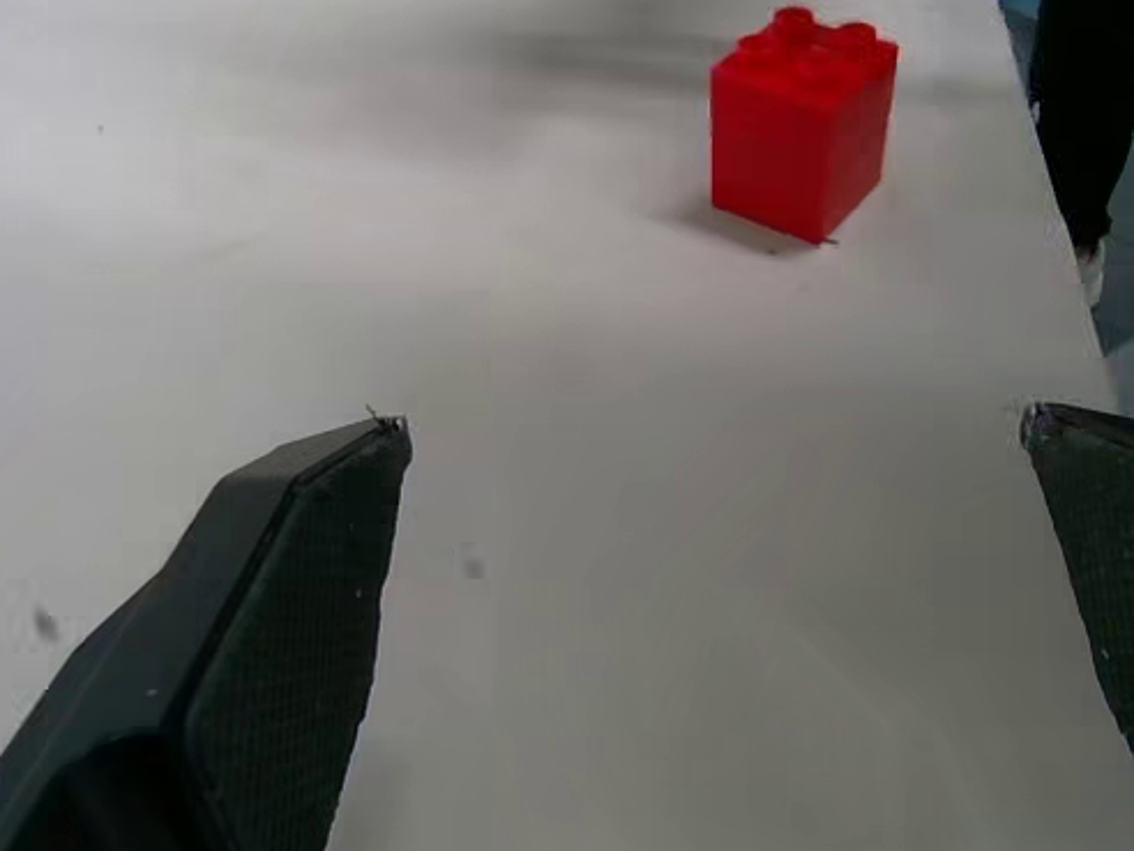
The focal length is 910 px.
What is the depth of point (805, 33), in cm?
21.0
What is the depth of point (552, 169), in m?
0.243
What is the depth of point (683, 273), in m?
0.211
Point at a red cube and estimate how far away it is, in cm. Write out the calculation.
Location: (805, 88)
Endpoints: (781, 231), (812, 14)
Span in the image = √((812 - 781)² + (231 - 14)²) = 219 px
True span ≈ 5.0 cm
Depth = focal length · true span / span in the image = 910 · 5.0 / 219 = 20.8 cm
